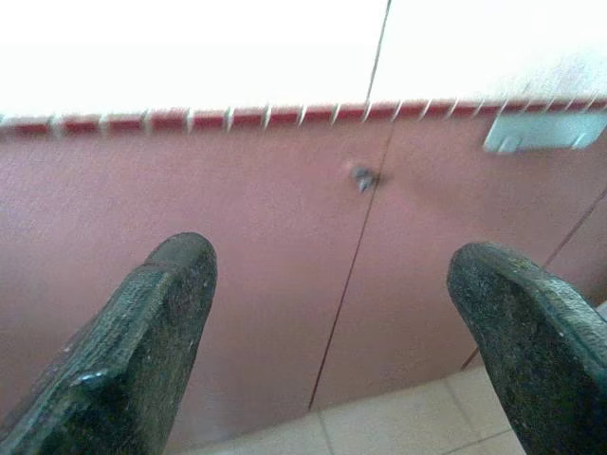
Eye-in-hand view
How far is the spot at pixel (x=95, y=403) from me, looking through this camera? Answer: around 5.4 cm
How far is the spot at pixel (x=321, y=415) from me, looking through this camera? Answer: around 77.2 cm
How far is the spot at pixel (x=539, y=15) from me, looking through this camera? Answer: around 22.1 cm
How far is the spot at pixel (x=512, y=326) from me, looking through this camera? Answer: around 7.4 cm
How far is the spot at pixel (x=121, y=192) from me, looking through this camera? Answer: around 27.2 cm
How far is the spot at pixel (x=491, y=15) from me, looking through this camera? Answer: around 21.2 cm
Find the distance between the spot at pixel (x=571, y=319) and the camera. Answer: around 6.3 cm
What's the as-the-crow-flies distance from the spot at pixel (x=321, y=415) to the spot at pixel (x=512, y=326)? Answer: around 78.7 cm
